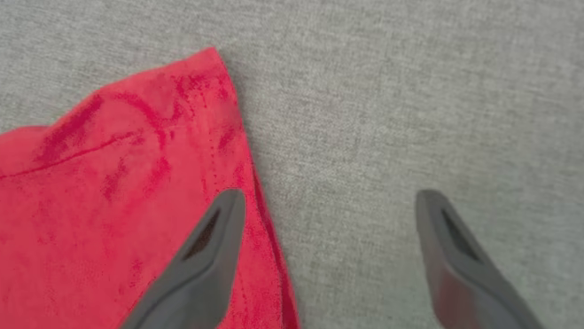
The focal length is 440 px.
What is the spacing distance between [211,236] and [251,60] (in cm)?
8.5

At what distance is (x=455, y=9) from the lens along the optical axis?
151 mm

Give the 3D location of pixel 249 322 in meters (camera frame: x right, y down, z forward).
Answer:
(-0.014, 0.052, 0.142)

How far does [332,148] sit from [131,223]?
0.074 meters

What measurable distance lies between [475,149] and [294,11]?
81 millimetres

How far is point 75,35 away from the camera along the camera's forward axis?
0.571 feet

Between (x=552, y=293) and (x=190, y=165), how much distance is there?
0.415 ft

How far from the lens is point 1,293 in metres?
0.157

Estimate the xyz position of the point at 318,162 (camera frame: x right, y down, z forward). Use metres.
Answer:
(0.009, -0.001, 0.148)

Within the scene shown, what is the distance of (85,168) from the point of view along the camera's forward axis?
0.523ft

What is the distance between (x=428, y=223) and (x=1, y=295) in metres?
0.151

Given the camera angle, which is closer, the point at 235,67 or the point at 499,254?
the point at 499,254

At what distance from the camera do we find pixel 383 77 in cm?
15.0

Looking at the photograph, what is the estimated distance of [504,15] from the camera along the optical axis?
5.81 inches

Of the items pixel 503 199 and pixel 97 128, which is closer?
pixel 503 199

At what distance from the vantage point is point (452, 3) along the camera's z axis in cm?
15.2

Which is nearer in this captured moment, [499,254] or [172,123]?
[499,254]

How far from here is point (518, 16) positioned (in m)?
0.147

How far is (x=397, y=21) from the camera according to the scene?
6.03 inches

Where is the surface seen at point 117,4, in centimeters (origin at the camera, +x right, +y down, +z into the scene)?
(-6.7, -6.2, 17.4)

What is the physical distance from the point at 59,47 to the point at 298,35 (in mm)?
94
